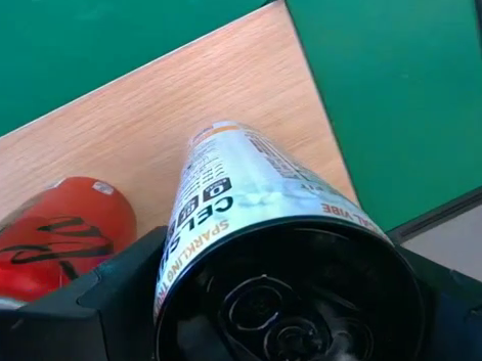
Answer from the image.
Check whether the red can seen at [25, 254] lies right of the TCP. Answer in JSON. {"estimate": false}
